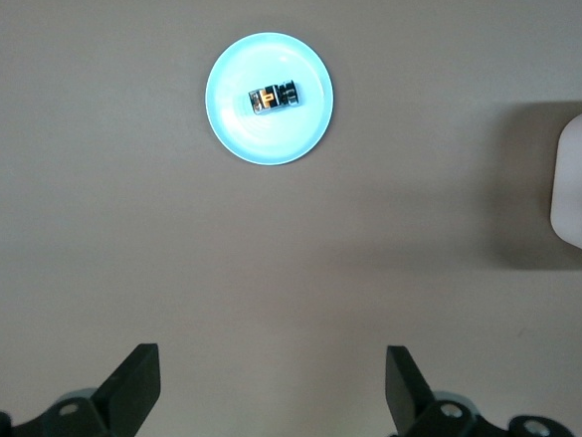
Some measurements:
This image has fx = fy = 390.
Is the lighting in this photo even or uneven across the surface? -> Uneven
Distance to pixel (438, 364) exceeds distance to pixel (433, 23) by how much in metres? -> around 0.09 meters
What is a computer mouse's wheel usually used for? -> Scrolling up and down
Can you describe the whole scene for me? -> A round light blue plate sits on a plain grey surface with a small black and orange object on it. Part of a white object with rounded corners shows at the right edge, with a shadow beside it. Two dark gripper fingers reach in from the bottom corners.
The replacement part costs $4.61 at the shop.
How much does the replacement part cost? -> $4.61
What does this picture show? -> It shows a robot gripper's view of a grey surface with a light blue plate holding a small dark object, and part of a white object at the right.
